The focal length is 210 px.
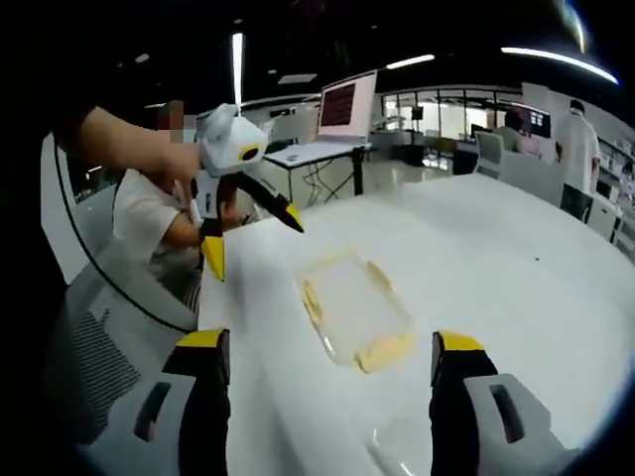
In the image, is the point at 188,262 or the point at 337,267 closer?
the point at 337,267

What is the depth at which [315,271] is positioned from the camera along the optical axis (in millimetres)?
336

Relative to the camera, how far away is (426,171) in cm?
389.8

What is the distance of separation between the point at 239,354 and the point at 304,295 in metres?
0.124

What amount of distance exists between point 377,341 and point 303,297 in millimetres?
123

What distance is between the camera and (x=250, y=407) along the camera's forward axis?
0.153 metres

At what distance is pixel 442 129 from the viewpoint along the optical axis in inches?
162.53

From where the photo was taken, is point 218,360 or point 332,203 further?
point 332,203

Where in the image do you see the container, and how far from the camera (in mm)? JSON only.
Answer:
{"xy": [355, 309], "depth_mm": 258}

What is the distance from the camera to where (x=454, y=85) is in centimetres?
341.3

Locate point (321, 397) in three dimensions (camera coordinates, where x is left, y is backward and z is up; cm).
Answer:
(0.3, -16.3, -15.1)

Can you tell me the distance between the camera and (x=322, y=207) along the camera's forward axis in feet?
1.876

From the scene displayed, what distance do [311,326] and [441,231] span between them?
32.9cm

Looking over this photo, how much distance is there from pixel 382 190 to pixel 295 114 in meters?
5.007

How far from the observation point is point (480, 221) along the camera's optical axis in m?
0.419

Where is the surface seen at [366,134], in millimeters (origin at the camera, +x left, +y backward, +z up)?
(-120, -547, 312)

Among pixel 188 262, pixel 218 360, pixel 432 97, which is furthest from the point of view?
pixel 432 97

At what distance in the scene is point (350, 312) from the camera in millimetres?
254
